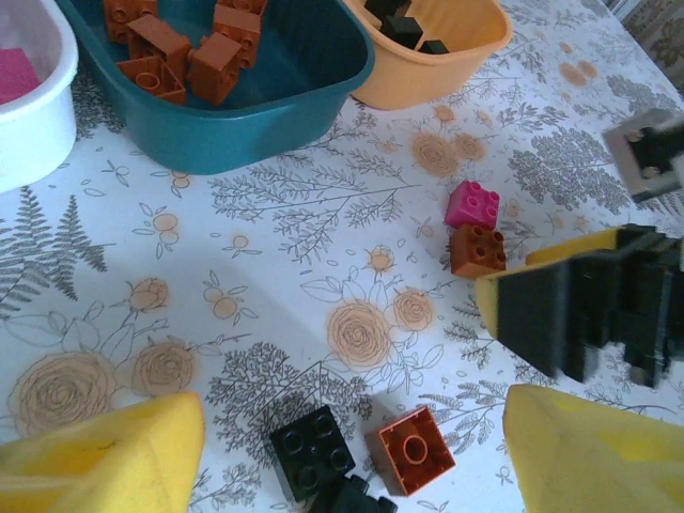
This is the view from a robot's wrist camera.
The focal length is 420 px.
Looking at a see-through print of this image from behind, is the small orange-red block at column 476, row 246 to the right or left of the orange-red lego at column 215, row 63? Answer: left
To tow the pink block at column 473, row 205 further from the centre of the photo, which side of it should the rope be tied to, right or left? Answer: right
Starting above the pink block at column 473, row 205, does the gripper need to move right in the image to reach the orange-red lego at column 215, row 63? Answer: no
